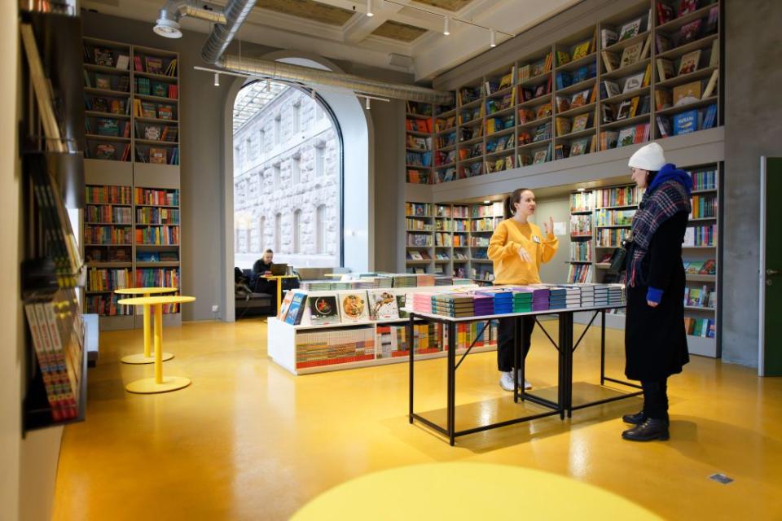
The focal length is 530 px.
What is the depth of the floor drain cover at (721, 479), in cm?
274.4
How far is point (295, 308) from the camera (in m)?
5.191
